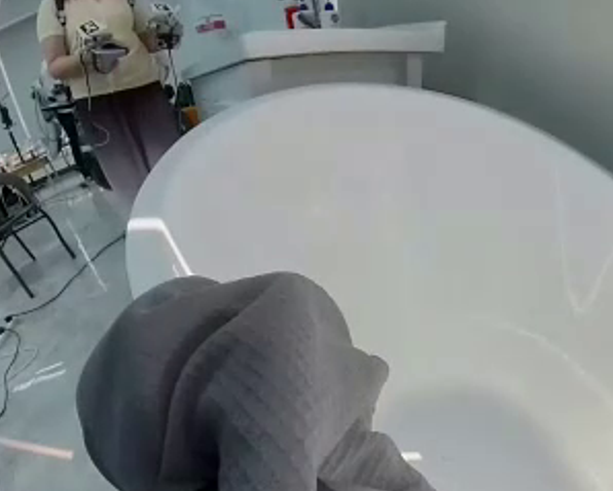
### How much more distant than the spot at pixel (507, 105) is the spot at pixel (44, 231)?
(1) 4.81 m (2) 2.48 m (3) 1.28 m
3

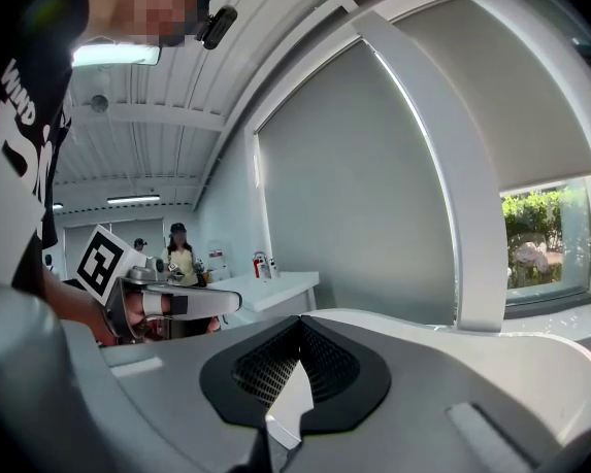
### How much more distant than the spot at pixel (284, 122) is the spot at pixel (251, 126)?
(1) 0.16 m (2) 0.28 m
2

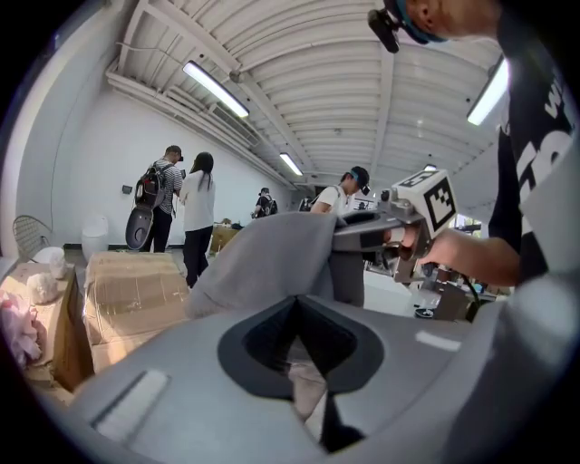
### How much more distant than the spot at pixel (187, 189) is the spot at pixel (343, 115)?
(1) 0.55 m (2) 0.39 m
1

